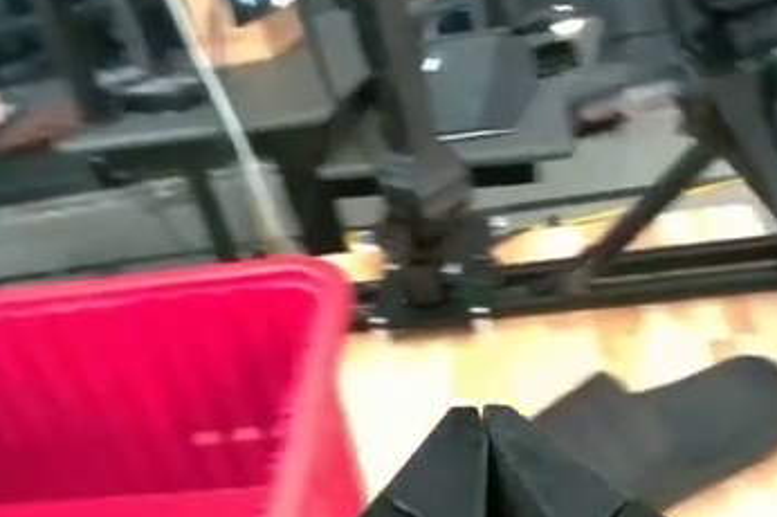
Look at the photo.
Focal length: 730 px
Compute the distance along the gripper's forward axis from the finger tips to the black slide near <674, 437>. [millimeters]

348 millimeters in the pointing direction.

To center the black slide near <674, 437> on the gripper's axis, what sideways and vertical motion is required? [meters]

Move 0.178 meters right and 0.189 meters down.

